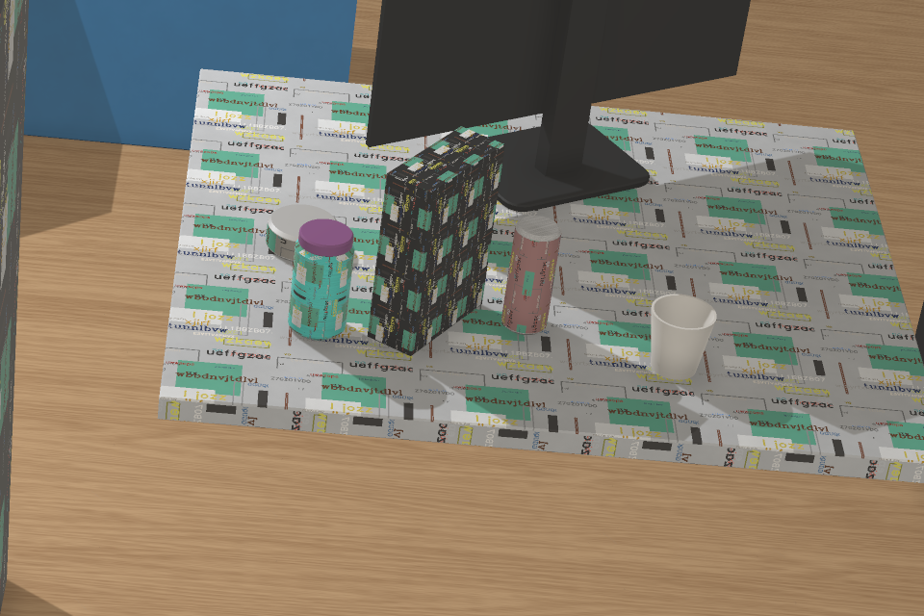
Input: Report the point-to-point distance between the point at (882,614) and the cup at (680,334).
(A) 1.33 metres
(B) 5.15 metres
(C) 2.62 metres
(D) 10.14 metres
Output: (A)
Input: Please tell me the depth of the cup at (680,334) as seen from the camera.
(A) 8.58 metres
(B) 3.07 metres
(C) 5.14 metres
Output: (B)
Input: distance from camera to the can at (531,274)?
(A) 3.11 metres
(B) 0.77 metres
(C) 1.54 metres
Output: (A)
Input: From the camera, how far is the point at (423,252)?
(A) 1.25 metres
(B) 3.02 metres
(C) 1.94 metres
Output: (B)
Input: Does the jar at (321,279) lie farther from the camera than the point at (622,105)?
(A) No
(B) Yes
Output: (A)
